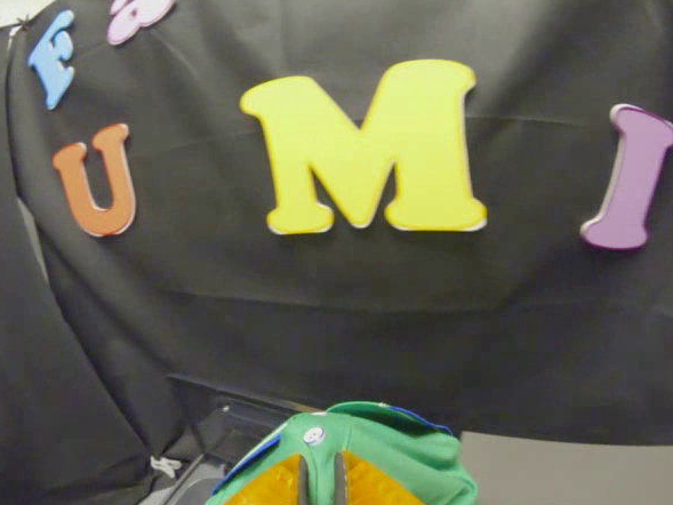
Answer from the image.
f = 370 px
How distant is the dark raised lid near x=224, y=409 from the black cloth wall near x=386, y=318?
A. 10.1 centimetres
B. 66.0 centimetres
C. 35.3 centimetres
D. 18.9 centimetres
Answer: C. 35.3 centimetres
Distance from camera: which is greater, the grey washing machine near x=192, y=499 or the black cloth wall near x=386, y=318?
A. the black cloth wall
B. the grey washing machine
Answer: A. the black cloth wall
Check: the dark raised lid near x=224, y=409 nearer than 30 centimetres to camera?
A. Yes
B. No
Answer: B. No
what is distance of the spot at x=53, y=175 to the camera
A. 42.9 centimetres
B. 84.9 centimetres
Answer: B. 84.9 centimetres
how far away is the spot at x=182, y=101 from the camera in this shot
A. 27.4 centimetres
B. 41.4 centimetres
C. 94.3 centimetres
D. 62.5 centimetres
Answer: D. 62.5 centimetres
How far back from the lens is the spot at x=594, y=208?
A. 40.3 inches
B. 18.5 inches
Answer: B. 18.5 inches
